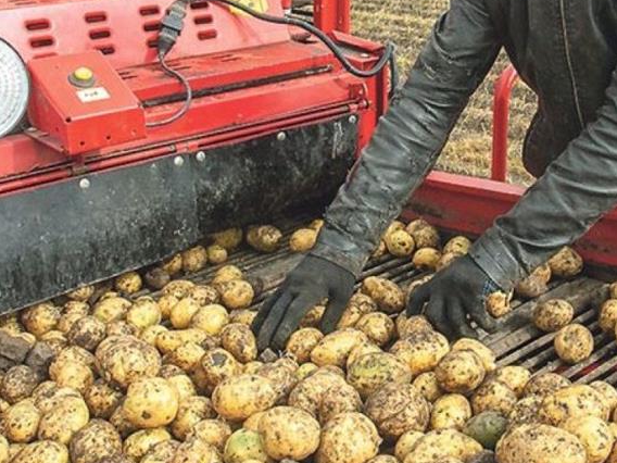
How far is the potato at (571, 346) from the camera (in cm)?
273.6
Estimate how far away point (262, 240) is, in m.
3.594
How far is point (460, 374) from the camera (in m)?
2.566
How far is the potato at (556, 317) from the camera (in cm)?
290.2
